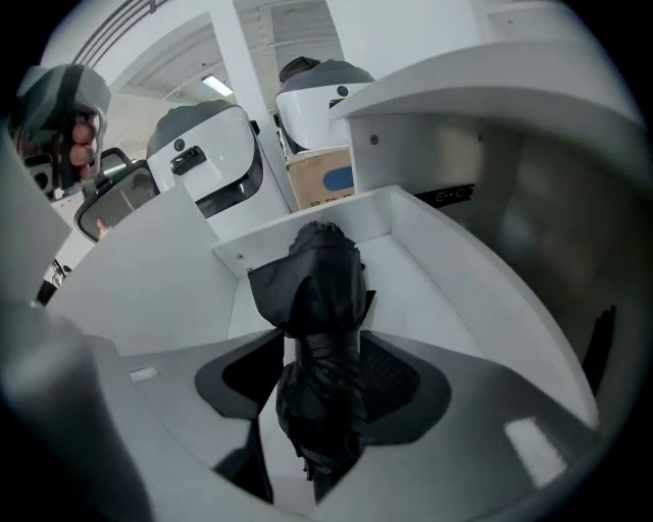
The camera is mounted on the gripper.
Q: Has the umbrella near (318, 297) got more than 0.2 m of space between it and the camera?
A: no
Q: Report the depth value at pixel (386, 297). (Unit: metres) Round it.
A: 0.18 m
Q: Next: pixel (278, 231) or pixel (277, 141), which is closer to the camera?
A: pixel (278, 231)
